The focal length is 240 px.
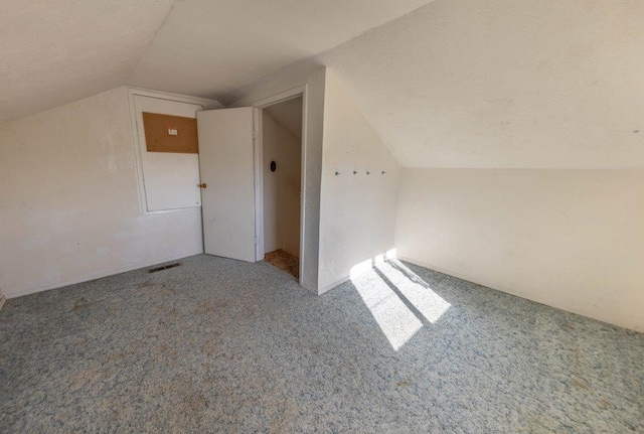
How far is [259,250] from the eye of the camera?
3104 millimetres

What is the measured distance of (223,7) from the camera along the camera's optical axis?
4.15ft

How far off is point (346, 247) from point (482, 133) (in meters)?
1.59

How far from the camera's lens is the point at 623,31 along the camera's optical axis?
1091 millimetres

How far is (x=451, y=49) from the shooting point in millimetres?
1447

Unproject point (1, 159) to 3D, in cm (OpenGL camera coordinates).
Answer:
(-273, 49, -201)

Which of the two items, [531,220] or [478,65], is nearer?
[478,65]

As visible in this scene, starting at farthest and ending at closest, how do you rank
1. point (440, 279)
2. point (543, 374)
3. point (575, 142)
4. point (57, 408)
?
point (440, 279) → point (575, 142) → point (543, 374) → point (57, 408)

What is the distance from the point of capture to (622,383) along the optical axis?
1.43 m

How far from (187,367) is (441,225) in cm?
276

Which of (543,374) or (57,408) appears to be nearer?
(57,408)

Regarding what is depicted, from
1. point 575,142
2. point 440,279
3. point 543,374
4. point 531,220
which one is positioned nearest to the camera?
point 543,374

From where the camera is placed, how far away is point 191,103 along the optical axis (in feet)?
9.68

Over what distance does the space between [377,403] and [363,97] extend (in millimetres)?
2276

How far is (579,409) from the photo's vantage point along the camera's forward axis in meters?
1.27

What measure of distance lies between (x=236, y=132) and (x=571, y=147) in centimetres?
314

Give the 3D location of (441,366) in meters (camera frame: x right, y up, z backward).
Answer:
(0.77, -0.96, -1.52)

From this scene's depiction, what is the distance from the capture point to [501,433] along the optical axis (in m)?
1.14

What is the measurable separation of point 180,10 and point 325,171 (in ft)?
4.48

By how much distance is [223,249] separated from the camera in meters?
3.16

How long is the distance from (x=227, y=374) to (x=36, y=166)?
258cm

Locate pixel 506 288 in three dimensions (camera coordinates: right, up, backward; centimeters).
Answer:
(190, -74, -243)

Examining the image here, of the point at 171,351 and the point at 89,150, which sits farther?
the point at 89,150
